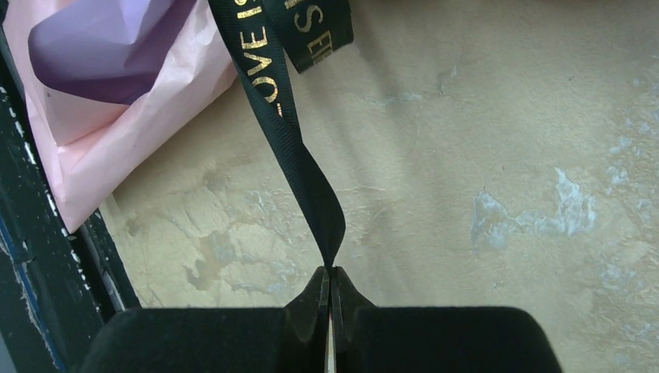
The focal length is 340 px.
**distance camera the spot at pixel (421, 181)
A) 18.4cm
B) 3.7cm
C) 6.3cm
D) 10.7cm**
A

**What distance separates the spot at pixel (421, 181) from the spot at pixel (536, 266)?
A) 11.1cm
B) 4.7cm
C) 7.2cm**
C

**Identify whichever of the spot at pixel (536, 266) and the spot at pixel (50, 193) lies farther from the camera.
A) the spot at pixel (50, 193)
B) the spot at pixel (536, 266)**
A

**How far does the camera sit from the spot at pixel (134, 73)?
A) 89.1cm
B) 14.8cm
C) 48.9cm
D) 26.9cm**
B

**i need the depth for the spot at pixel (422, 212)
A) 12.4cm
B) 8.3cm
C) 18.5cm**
C

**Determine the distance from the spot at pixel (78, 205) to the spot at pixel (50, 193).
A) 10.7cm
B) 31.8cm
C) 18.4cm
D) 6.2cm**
A

